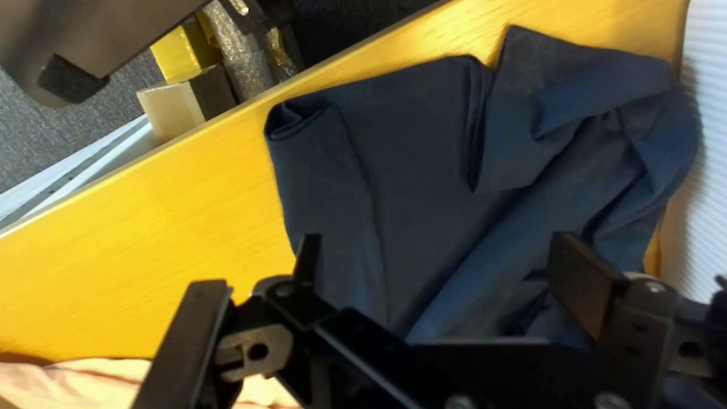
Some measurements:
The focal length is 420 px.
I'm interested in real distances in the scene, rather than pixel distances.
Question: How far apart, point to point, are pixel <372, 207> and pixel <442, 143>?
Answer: Just about 0.069 metres.

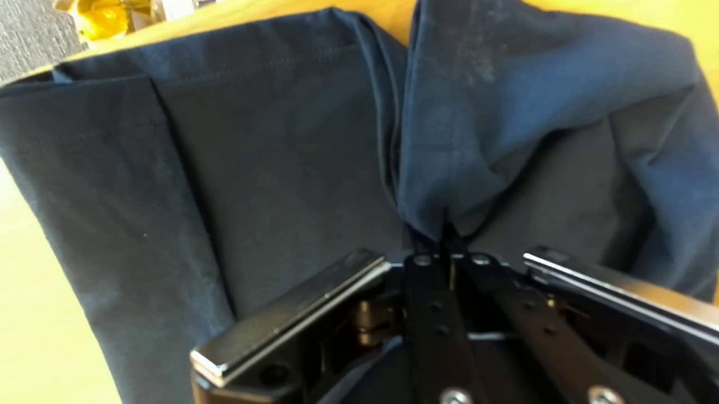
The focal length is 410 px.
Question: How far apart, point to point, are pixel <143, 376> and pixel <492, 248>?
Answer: Just about 0.170 metres.

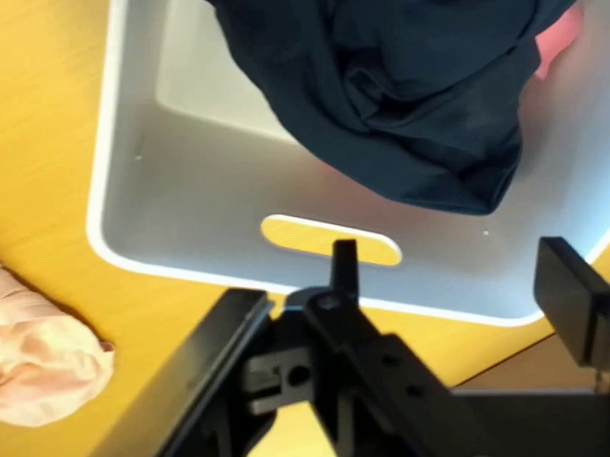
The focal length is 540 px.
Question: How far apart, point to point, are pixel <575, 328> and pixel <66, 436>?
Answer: Just about 0.696 metres.

